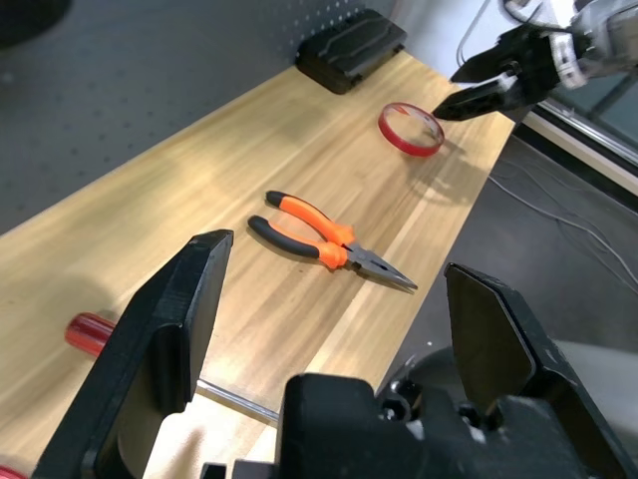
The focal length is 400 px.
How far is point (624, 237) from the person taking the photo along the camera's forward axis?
1600mm

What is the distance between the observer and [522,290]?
1.281 metres

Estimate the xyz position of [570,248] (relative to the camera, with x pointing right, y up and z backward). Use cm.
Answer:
(96.4, -2.3, -146.5)

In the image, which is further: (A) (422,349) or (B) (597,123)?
(B) (597,123)

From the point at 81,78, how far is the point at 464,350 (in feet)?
0.939

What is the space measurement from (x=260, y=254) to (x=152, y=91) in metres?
0.164

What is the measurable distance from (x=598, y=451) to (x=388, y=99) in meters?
0.547

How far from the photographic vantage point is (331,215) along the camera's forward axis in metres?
0.401

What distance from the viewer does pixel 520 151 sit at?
177.8 cm

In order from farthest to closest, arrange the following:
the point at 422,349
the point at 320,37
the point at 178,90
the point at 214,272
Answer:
the point at 422,349, the point at 320,37, the point at 178,90, the point at 214,272

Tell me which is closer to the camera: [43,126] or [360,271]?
[43,126]

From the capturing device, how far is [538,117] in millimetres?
1811

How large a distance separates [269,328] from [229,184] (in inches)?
6.23

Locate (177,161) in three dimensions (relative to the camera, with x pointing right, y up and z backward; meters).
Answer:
(-0.136, 0.081, -0.391)

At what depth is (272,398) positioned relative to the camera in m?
0.278

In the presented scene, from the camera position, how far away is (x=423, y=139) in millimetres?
523

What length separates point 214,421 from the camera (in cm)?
26.1

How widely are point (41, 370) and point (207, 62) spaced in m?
0.285

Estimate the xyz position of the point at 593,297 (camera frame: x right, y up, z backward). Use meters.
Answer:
(0.966, -0.191, -1.345)

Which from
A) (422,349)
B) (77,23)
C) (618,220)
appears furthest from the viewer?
(618,220)

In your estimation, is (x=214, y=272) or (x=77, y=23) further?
(x=77, y=23)

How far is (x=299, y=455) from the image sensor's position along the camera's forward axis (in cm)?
5.3

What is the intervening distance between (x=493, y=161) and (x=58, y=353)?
1.741 feet
